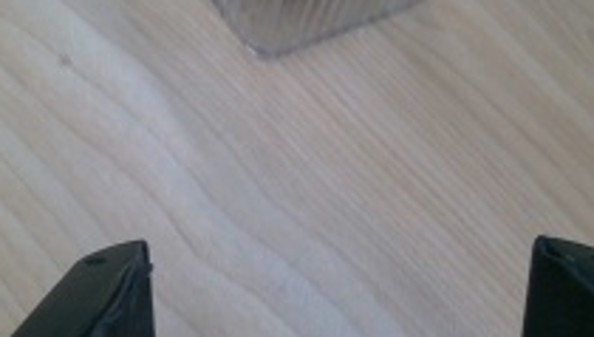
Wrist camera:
Work out how far the point at (558, 270) is from the camera's viewpoint.
8.9 cm
Work out how far the point at (46, 7) is from the camera's viewpoint.
19.1 cm
Work out how far the point at (487, 145) is from the camera's viewpoint.
20.9 cm
Work out how far the point at (103, 310) is from the camera's viewpoint.
7.5 cm
Work out how far the point at (1, 318) is from the camera's viewpoint.
14.3 cm
Work out how far the point at (224, 29) is from the camera's viewpoint.
20.4 cm
Work out how far the point at (437, 276) is from the camera's viewpoint.
17.9 cm
